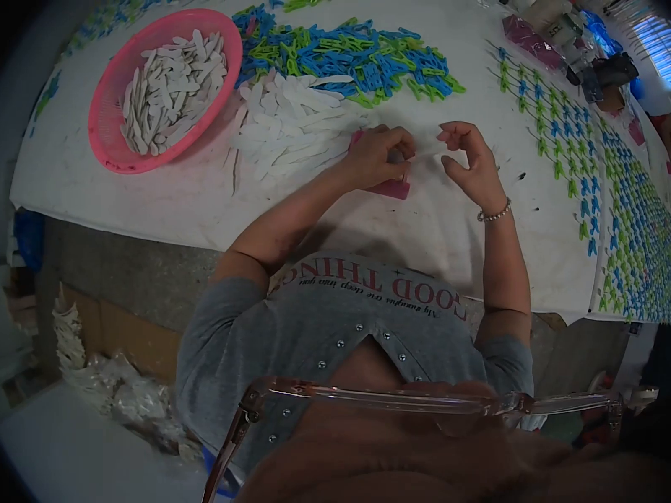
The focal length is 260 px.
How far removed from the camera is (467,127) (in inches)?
10.80

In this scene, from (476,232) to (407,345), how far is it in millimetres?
322

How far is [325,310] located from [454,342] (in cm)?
14.2

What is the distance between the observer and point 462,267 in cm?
44.4

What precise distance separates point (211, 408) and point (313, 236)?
0.314 metres

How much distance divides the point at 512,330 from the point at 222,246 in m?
0.493

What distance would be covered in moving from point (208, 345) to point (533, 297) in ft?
2.047

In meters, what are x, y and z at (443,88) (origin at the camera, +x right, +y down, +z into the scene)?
(0.212, -0.333, 0.413)

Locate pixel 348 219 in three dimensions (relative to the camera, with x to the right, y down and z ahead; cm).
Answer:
(2.1, -5.3, 43.1)

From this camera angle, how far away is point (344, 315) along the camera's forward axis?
9.39 inches

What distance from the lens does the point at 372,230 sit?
43.4 cm

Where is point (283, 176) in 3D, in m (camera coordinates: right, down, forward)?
(-0.088, -0.127, 0.420)

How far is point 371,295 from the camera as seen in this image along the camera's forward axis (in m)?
0.264

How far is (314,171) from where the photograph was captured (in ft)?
1.390

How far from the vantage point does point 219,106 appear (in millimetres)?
331

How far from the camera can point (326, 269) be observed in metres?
0.281

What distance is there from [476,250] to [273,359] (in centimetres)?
41.6

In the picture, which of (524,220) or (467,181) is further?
(524,220)

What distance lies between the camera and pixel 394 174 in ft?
1.178
